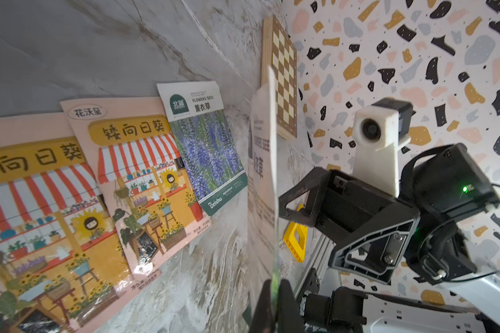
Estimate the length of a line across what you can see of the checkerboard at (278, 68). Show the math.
Actual size ≈ 24.6 cm
Edges: (278, 21), (280, 135)
Size in pixels = √((280 - 278)² + (135 - 21)²) = 114 px
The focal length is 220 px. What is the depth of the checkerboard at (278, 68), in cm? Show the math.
Distance = focal length · actual size / size in pixels = 220 · 24.6 / 114 = 47.5 cm
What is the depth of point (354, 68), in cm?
62.5
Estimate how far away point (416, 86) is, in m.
0.580
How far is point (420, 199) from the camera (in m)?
0.245
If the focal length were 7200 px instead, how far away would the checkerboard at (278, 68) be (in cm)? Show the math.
Distance = focal length · actual size / size in pixels = 7200 · 24.6 / 114 = 1553.7 cm
